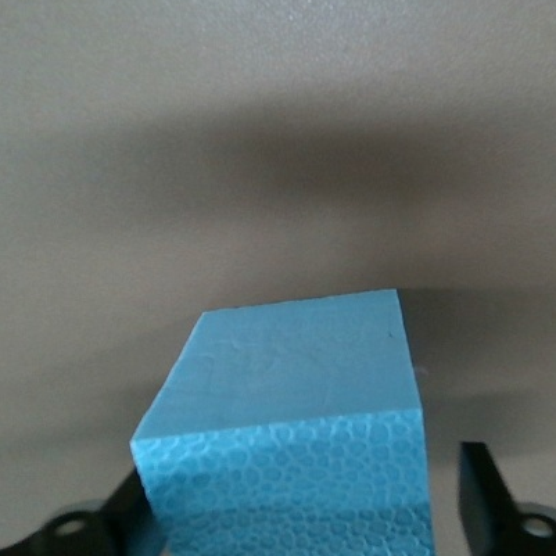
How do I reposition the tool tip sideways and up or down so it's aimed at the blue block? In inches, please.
0.2 inches left, then 1.0 inches up
